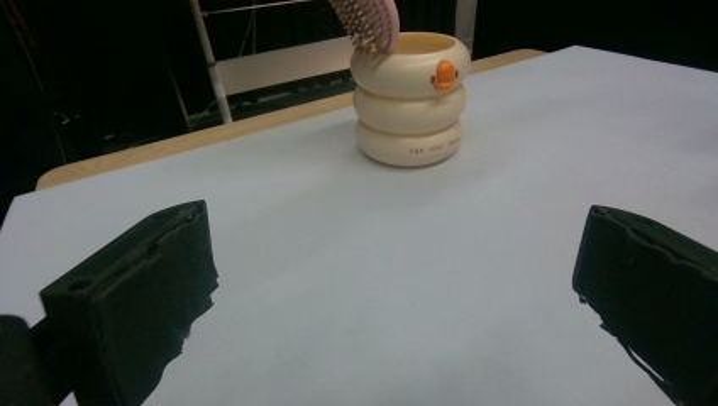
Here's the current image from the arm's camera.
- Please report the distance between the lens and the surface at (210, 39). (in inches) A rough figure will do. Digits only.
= 67
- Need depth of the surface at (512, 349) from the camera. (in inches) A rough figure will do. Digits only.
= 7
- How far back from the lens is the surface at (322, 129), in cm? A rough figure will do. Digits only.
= 42
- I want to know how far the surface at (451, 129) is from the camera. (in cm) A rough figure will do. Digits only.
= 33
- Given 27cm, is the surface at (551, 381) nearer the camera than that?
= yes
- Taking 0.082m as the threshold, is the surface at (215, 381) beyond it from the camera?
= yes
